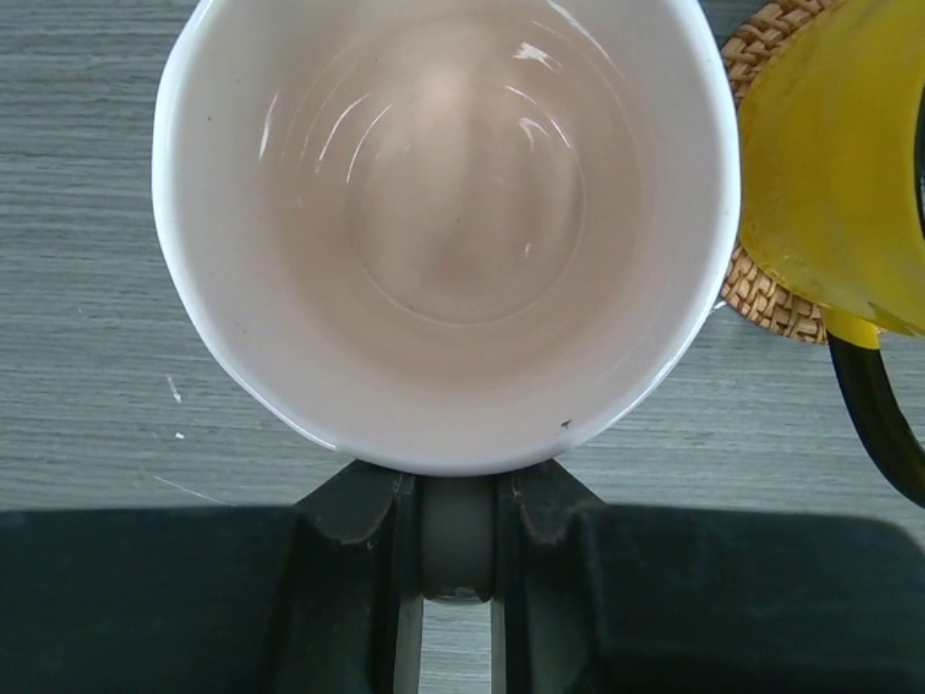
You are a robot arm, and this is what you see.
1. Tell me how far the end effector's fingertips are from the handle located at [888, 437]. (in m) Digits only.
0.108
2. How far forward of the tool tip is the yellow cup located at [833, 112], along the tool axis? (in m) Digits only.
0.019
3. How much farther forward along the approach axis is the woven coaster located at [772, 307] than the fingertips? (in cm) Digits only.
4.0
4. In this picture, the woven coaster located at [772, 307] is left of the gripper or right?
right
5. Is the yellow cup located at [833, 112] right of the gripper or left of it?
right
